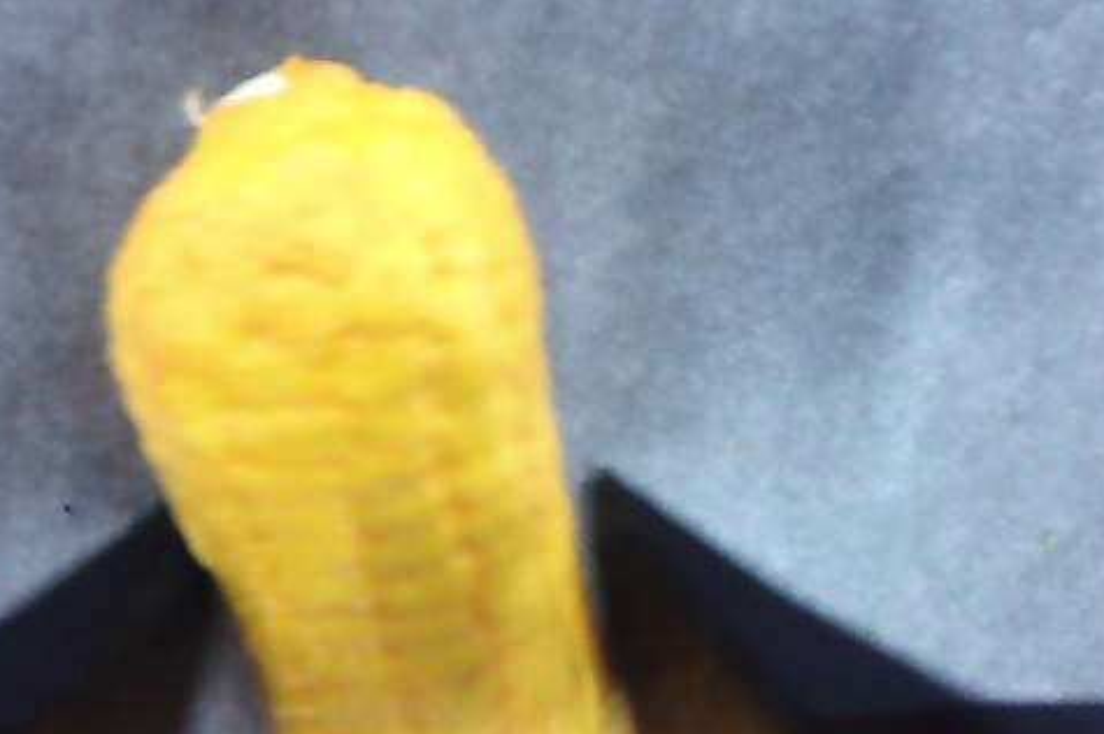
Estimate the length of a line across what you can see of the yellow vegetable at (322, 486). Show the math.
Real size ~ 4.1 cm
Endpoints: (177, 518), (559, 435)
Size in the image = sqrt((559 - 177)**2 + (518 - 435)**2) = 391 px
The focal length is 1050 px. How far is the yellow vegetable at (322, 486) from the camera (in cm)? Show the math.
Depth = focal length * real size / size in the image = 1050 * 4.1 / 391 = 11.0 cm
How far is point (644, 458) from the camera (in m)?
0.15
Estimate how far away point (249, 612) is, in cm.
11.0
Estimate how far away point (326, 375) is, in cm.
9.8
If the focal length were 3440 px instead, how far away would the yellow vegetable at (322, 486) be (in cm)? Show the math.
Depth = focal length * real size / size in the image = 3440 * 4.1 / 391 = 36.1 cm
